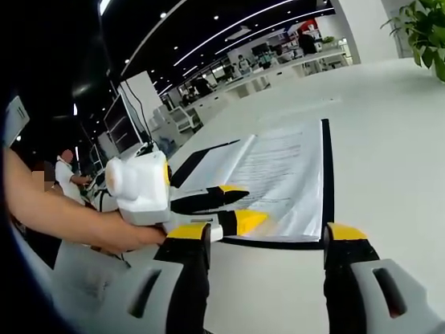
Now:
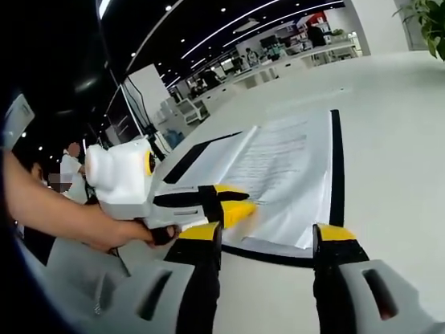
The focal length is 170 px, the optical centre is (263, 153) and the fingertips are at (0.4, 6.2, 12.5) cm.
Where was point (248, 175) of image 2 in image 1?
[250, 178]
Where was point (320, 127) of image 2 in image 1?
[312, 135]
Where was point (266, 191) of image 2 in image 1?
[268, 191]
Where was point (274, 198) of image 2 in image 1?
[277, 197]
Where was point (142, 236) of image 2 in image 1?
[159, 240]
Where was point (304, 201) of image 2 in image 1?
[304, 201]
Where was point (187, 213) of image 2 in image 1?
[203, 220]
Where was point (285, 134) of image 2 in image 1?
[281, 142]
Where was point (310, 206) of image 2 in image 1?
[308, 203]
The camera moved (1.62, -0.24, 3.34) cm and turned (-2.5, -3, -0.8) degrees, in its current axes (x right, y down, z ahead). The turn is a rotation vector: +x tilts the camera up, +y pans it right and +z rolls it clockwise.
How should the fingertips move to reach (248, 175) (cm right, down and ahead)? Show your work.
In image 1: (250, 178)
Lens distortion: small
With the camera's turn undone = (250, 178) rotated by (2.5, 3, 0.8) degrees = (259, 170)
Shift in x = 259 - 248 = 11 px
Pixels from centre = 259 - 263 = -4 px
Depth = (focal length * move right - pixels from centre * move ahead) / shift = (170 * 1.62 - (-4) * 3.34) / 11 = (275.4 - (-13.36)) / 11 = 288.76 / 11 = 26.3 cm
Right of the camera: about -2.2 cm
Down from the camera: about 3.5 cm
From the fingertips = (right, down, depth) - fingertips = (-2.2, 3.5, 26.3) - (0.4, 6.2, 12.5) = (-2.6, -2.7, 13.8) cm
Between the fingers? no
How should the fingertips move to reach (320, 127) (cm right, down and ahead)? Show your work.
In image 1: (312, 135)
Lens distortion: small
With the camera's turn undone = (312, 135) rotated by (2.5, 3, 0.8) degrees = (322, 128)
Shift in x = 322 - 320 = 2 px, too small to triangulate
Depth by eye: about 30.6 cm
Right of the camera: about 10.8 cm
Down from the camera: about -4.9 cm
From the fingertips = (right, down, depth) - fingertips = (10.8, -4.9, 30.6) - (0.4, 6.2, 12.5) = (10.4, -11.1, 18.1) cm
Between the fingers? no
